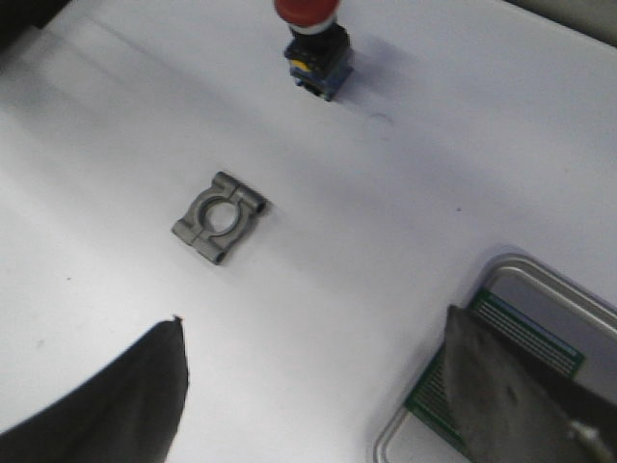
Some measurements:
How far into the scene is the spot at pixel <297, 420>, counting from the camera, in mm?

255 millimetres

Let me know the depth of the spot at pixel <584, 191>. [mm]

270 millimetres

Has the spot at pixel <415, 188> got more than 500 millimetres of space between it and the camera?

no

What's the length of the vector from the spot at pixel <120, 413> to the spot at pixel <517, 79>, in mm?

298 millimetres

is the spot at pixel <59, 394> more distant from the lens than the spot at pixel <120, 413>

yes

Guess how far the spot at pixel <517, 79> is from the lens. [mm]

300 millimetres

Give me the range from the camera to the spot at pixel <308, 55>. [mm]

284 millimetres

Give the 3D distance separating the spot at pixel <308, 55> and the spot at pixel <584, 191>. [mm]

178 millimetres

